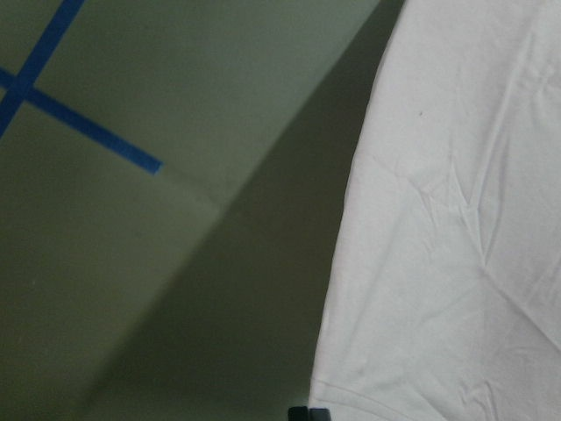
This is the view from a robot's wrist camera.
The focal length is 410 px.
distance camera to the point at column 555, row 29 = 28 cm
sensor-to-point at column 133, row 308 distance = 26 cm
the point at column 228, row 86 → the point at column 555, row 29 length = 23 cm
the point at column 133, row 308 ↔ the point at column 246, row 153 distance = 12 cm
